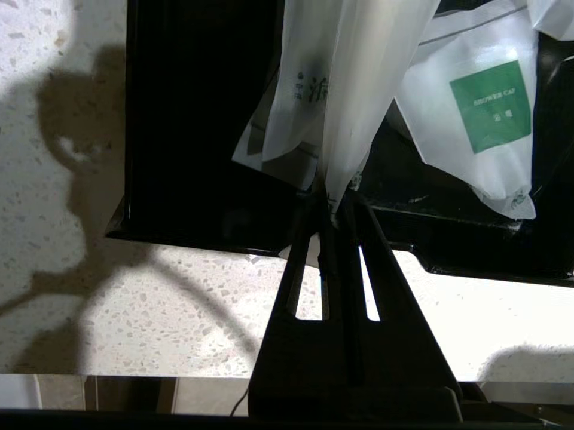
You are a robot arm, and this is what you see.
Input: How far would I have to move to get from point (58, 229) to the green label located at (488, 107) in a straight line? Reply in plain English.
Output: It's about 198 mm.
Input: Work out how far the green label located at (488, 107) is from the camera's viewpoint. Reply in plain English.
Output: 143 mm or so.
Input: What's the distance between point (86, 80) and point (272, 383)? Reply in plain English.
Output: About 148 mm.
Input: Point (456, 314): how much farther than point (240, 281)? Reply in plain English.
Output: It's 35 mm farther away.
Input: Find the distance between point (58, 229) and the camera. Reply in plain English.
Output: Close to 191 mm.
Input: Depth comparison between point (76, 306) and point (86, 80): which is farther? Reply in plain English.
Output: Point (76, 306) sits farther back.
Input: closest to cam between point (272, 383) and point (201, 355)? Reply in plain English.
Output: Point (272, 383) is nearer.
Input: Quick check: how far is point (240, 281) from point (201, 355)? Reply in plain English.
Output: 63 mm or so.
